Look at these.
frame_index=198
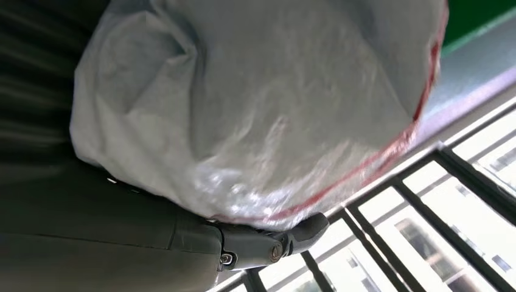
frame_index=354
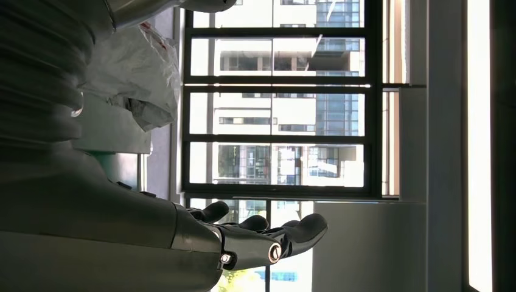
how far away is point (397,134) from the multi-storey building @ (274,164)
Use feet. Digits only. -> 4.4
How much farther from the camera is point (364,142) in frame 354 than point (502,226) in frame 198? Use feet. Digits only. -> 2.3
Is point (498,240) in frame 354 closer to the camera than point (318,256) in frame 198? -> yes
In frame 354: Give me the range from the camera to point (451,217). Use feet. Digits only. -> 7.6
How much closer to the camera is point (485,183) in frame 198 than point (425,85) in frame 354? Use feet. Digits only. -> 1.2
